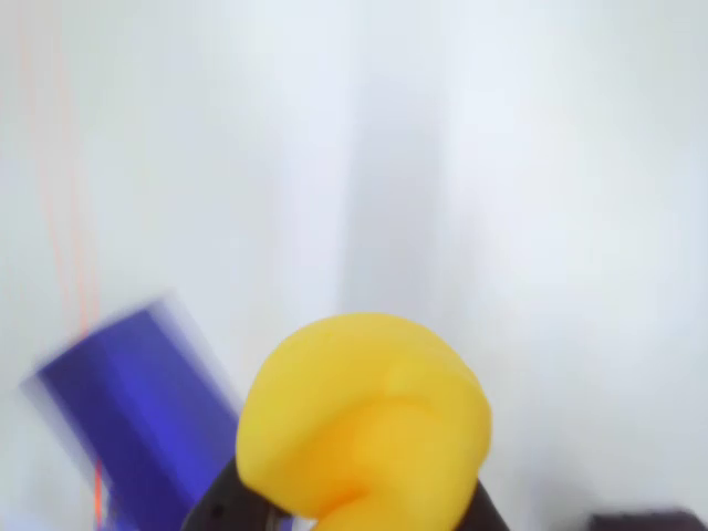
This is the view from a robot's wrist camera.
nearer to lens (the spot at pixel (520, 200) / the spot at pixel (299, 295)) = spot at pixel (520, 200)
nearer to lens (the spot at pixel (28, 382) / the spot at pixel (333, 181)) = spot at pixel (333, 181)
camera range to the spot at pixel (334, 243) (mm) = 279
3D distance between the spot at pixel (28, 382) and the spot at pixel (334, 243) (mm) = 334
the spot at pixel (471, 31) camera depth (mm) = 249
